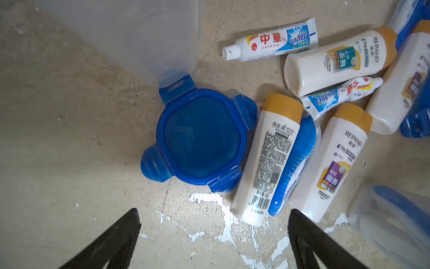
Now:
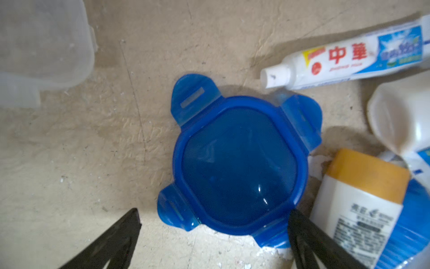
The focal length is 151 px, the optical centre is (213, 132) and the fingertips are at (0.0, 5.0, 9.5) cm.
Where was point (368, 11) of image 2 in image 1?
[283, 14]
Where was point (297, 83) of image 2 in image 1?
[244, 56]
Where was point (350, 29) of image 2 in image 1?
[273, 24]
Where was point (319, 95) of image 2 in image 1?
[257, 64]
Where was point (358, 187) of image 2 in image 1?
[276, 112]
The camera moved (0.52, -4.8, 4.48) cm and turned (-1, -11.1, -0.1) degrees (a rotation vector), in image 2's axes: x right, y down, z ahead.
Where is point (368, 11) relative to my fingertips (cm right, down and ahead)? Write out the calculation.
In image 1: (283, 14)
Lens distortion: small
Without the rotation = (283, 14) rotated by (1, 11.1, 0.1) degrees = (324, -5)
Parallax in x = 324 − 368 = -44 px
Pixels from centre = 324 − 213 = 111 px
Depth = (focal length × move right − pixels from centre × move ahead) / parallax = (151 × 0.52 − 111 × 4.48) / (-44) = (78.52 − 497.28) / (-44) = -418.76 / (-44) = 9.5 cm
Right of the camera ≈ 9.8 cm
Down from the camera ≈ -7.2 cm
Offset = (right, down, depth) − fingertips = (9.8, -7.2, 9.5) − (0.0, 5.0, 9.5) = (9.8, -12.2, 0.0) cm
Between the fingers? no
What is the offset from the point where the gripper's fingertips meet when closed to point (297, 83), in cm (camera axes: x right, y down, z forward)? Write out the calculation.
In image 1: (244, 56)
Lens distortion: small, but non-square pixels can throw off triangulation
Depth by eye ≈ 8.5 cm
Right of the camera ≈ 4.7 cm
Down from the camera ≈ -2.6 cm
Offset = (right, down, depth) − fingertips = (4.7, -2.6, 8.5) − (0.0, 5.0, 9.5) = (4.7, -7.6, -1.0) cm
Between the fingers? no
